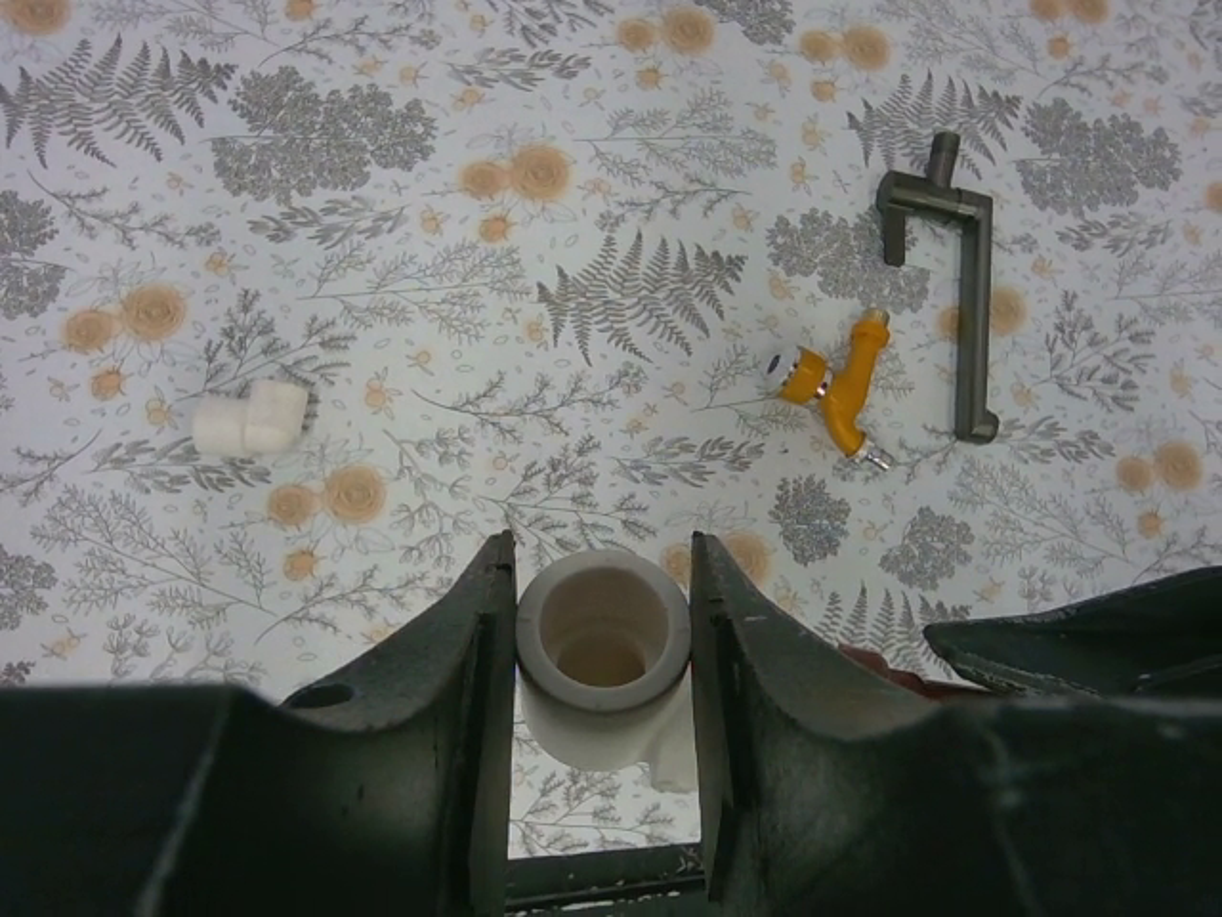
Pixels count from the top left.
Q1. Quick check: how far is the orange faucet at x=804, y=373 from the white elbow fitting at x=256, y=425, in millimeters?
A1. I get 351 millimeters.

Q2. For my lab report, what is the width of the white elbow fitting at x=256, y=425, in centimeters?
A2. Roughly 3.9 centimeters.

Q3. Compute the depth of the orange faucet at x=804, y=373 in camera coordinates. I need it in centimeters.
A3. It's 50.2 centimeters away.

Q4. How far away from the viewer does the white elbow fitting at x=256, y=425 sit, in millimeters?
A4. 455 millimeters.

